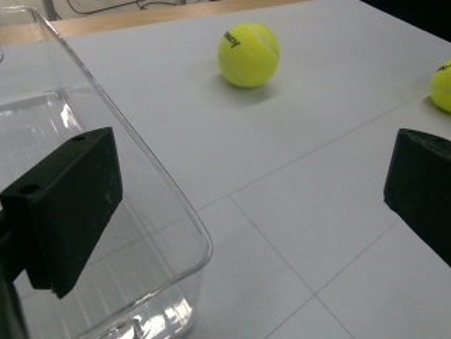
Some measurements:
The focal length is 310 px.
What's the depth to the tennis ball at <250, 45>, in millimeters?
298 millimeters
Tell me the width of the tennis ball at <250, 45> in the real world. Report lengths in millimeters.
60 millimeters
